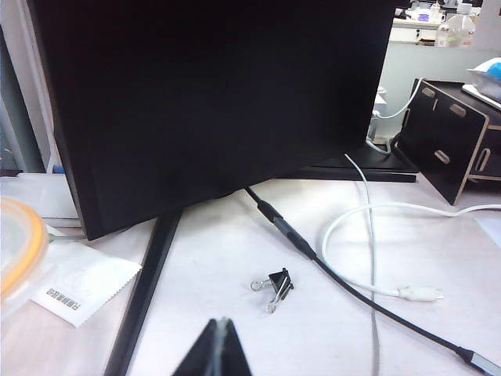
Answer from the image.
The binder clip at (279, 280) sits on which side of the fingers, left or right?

Right

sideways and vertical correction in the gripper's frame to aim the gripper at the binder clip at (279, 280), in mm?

Right by 26 mm; down by 135 mm

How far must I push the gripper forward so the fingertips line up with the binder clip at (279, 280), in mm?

163 mm

